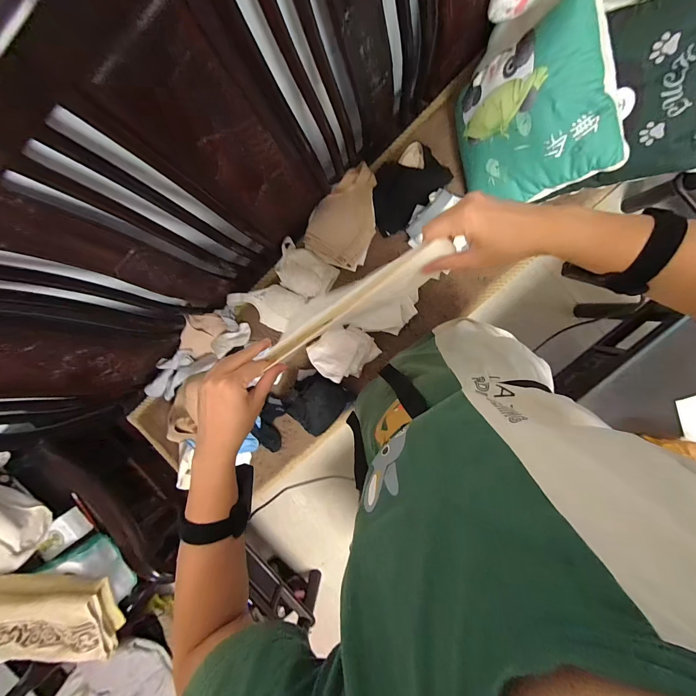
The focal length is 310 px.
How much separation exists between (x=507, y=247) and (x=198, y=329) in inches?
34.17

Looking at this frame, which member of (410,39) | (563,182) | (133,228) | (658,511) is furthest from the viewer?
(563,182)

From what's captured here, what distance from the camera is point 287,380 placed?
38.53 inches

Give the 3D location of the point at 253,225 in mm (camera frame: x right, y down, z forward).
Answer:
(-222, -287, 731)

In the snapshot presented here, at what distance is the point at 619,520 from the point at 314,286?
84.4 centimetres

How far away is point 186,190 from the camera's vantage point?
57.5 cm

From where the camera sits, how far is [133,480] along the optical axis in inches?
39.53

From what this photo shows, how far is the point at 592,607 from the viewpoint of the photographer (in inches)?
6.24

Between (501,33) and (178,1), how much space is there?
78.3 cm

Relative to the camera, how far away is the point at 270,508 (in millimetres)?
1446

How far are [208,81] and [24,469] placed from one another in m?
1.09

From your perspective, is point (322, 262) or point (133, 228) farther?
point (322, 262)

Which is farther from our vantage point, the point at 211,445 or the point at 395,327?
the point at 395,327

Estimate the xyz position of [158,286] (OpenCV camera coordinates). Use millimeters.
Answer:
(-435, -140, 714)

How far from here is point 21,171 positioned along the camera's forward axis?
38.5 cm

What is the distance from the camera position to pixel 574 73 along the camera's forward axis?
0.61m

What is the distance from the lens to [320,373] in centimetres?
91.9

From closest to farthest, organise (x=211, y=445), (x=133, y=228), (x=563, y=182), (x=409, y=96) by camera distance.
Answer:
(x=211, y=445)
(x=133, y=228)
(x=563, y=182)
(x=409, y=96)

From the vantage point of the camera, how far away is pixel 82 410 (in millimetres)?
883

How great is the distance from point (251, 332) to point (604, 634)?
0.94m

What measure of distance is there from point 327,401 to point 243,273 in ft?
1.52

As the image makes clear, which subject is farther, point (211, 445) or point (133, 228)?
point (133, 228)

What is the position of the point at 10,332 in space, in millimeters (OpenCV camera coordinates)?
(-634, -29, 586)
